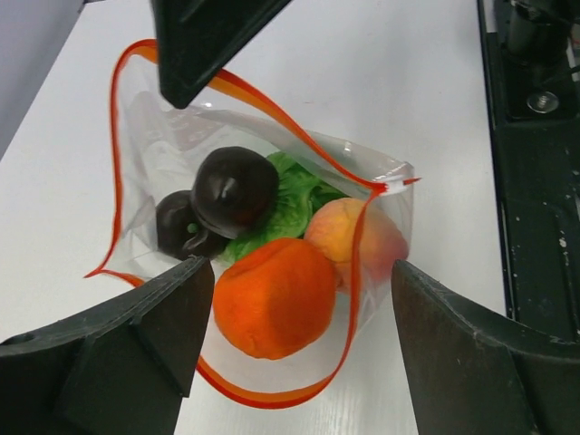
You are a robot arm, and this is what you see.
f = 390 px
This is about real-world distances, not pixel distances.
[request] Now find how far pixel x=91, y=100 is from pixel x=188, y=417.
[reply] roughly 19.8 inches
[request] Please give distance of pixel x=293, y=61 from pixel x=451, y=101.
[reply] roughly 8.9 inches
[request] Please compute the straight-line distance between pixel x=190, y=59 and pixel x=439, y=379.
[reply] roughly 6.1 inches
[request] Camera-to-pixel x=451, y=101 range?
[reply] roughly 17.6 inches
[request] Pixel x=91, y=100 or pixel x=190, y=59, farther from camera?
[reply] pixel x=91, y=100
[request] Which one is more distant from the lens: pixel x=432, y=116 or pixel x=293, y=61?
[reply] pixel x=293, y=61
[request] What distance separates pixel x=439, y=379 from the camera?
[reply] roughly 3.4 inches
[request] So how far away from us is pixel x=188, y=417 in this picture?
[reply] roughly 14.4 inches
